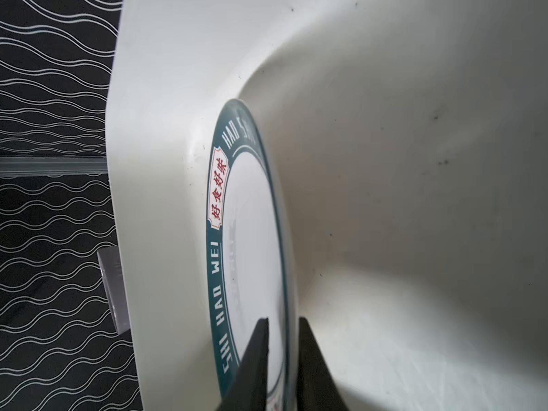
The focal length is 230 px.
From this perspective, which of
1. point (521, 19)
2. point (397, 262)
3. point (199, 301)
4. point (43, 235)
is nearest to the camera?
point (521, 19)

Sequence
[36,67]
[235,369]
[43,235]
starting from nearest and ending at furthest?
1. [235,369]
2. [36,67]
3. [43,235]

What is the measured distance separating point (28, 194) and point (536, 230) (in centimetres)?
84.7

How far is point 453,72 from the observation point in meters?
0.073

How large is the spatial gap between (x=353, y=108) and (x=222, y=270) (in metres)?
0.135

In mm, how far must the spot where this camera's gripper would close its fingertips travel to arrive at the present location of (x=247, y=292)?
53

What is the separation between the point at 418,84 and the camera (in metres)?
0.081

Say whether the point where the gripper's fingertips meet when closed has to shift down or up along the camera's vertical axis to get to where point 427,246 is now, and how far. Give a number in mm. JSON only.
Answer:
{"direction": "up", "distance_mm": 33}

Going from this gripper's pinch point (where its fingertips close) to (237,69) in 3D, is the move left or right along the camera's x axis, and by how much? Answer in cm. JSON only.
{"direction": "left", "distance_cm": 2.7}

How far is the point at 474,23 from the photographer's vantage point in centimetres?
6.8

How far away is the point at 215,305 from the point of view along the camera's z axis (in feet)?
0.592

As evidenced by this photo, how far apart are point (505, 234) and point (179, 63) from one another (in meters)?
0.179

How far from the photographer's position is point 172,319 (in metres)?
0.234

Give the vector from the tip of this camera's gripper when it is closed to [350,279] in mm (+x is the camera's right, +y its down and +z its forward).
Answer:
(37, -13, 21)

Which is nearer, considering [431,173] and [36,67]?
[431,173]

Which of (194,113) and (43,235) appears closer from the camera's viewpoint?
(194,113)

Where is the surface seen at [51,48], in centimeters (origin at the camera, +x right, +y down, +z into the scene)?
(-30.5, -20.2, 32.2)

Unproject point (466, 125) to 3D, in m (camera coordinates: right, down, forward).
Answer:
(0.063, -0.025, 0.073)

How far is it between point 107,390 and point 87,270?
0.285 m

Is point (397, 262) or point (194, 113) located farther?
point (194, 113)

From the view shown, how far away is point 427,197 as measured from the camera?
0.277 feet

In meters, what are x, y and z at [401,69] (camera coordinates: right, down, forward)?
(0.048, -0.049, 0.085)

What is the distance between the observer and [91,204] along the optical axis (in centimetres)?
65.0

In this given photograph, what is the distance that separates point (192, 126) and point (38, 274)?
2.062 feet

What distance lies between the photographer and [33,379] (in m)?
0.529

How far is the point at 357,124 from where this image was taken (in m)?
0.102

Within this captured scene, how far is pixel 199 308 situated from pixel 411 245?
22.6cm
